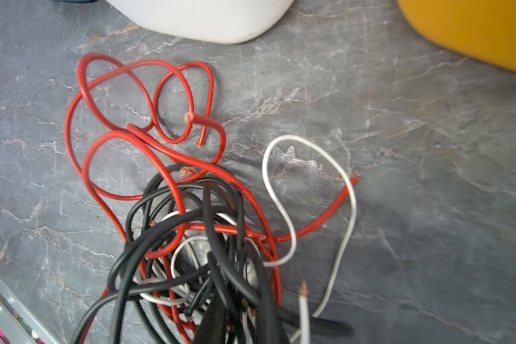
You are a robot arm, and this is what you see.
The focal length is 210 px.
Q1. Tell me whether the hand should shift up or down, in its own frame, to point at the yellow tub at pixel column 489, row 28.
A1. Up

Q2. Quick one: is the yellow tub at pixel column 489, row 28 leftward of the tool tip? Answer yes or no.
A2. No

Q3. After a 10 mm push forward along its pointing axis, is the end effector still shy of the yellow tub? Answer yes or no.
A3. Yes

